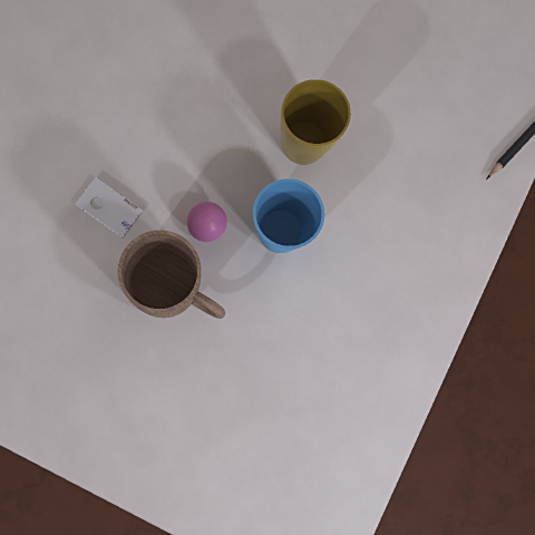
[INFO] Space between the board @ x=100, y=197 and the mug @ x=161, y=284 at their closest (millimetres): 28
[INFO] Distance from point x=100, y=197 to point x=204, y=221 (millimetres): 121
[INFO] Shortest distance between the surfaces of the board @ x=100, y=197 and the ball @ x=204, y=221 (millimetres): 50
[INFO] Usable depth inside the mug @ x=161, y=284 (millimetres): 79
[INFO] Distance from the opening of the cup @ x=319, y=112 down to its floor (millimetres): 95
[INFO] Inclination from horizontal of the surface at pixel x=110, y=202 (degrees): 0
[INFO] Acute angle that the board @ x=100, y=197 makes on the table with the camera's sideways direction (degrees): 35
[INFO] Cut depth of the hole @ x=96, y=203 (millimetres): 4
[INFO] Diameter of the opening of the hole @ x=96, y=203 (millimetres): 14
